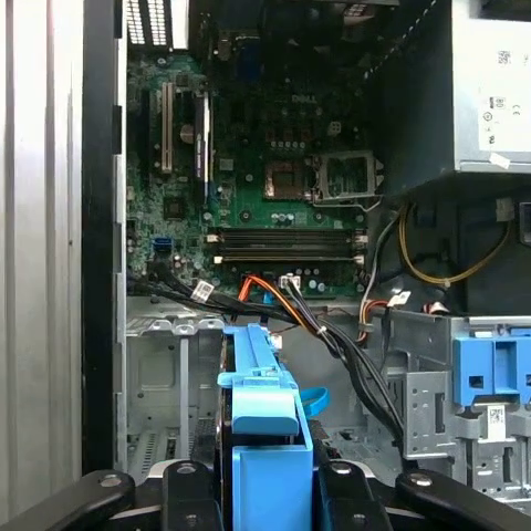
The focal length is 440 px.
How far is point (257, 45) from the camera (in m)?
0.409
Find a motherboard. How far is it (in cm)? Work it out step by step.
Position in the image: (253, 176)
Edges: (247, 273), (257, 81)
Size in pixels = sqrt((257 - 247)**2 + (273 - 81)**2) = 192 px
Actual size ~ 19.6 cm
Depth = focal length * actual size / size in pixels = 440 * 19.6 / 192 = 44.9 cm
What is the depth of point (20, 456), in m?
0.433
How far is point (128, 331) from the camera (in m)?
0.298
